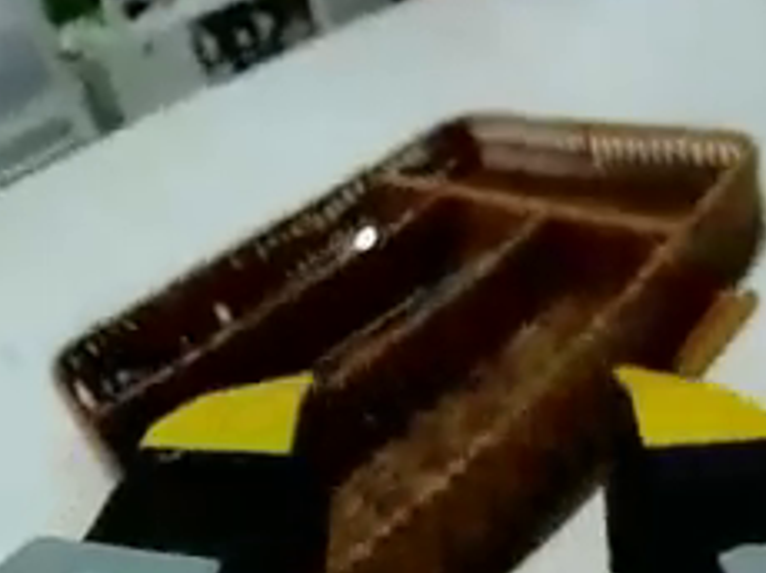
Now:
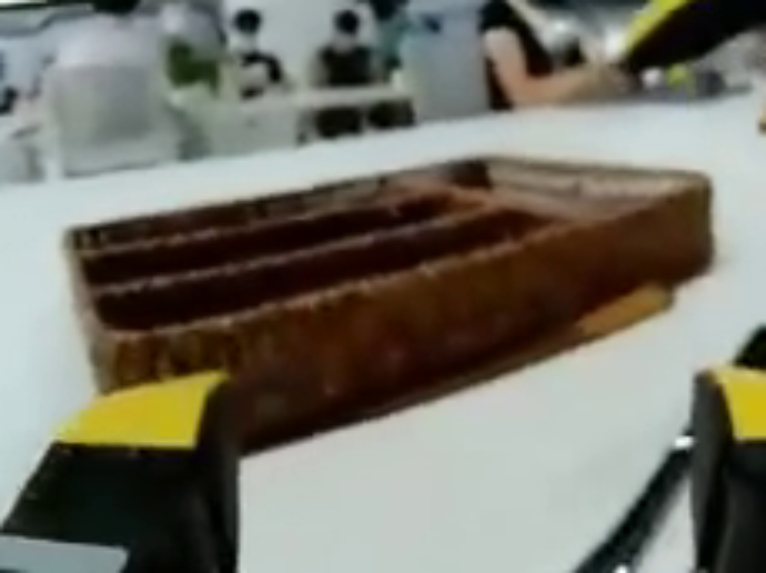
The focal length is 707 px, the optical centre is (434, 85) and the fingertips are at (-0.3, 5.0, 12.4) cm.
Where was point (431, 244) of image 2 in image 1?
[492, 311]
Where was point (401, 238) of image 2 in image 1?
[451, 302]
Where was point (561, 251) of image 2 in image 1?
[648, 296]
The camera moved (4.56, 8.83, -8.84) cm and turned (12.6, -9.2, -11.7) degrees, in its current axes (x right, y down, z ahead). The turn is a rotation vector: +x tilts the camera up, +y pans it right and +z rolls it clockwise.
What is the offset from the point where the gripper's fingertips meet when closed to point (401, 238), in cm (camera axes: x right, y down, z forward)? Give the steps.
In image 1: (451, 302)
Lens distortion: small
Corrected for the turn = (451, 302) rotated by (-12.6, 9.2, 11.7) degrees = (506, 502)
Disparity in y = 502 - 238 = 264 px
Pixels from centre = 502 - 85 = 417 px
Depth = (focal length · move down - pixels from centre · move ahead) / disparity = (707 · 8.83 - 417 · (-8.84)) / 264 = (6242.81 - (-3686.28)) / 264 = 9929.09 / 264 = 37.6 cm
Right of the camera ≈ -1.8 cm
Down from the camera ≈ 8.3 cm
From the fingertips = (right, down, depth) - fingertips = (-1.8, 8.3, 37.6) - (-0.3, 5.0, 12.4) = (-1.5, 3.3, 25.2) cm
Between the fingers? no
